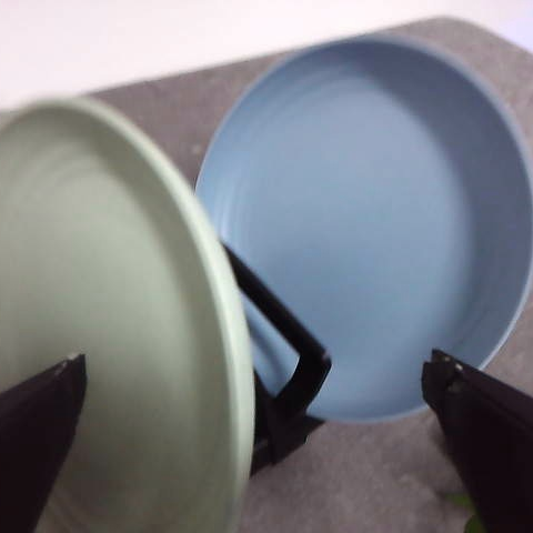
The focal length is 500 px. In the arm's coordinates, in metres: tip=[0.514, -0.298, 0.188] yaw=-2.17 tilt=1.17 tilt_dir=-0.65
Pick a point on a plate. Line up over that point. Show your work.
Plate: at (366, 178)
Where the gripper would land: (251, 404)
Error right in the image ≈ 0.065 m
Error up in the image ≈ 0.156 m
Image right, in the arm's axes = (cos(yaw), sin(yaw)) = (cos(-2.17), sin(-2.17)) = (-0.564, -0.826)
Image up, in the arm's axes = (-sin(yaw), cos(yaw)) = (0.826, -0.564)
Move = error right * image right + error up * image up = 0.065 * (-0.564, -0.826) + 0.156 * (0.826, -0.564) = (0.092, -0.142) m
Goal = tip + move = (0.514, -0.298) + (0.092, -0.142) = (0.606, -0.440) m
Length of the move = sqrt(0.092^2 + (-0.142)^2) = 0.169 m
Lined up already (within 0.02 m)? 0.169 >= 0.02, so no
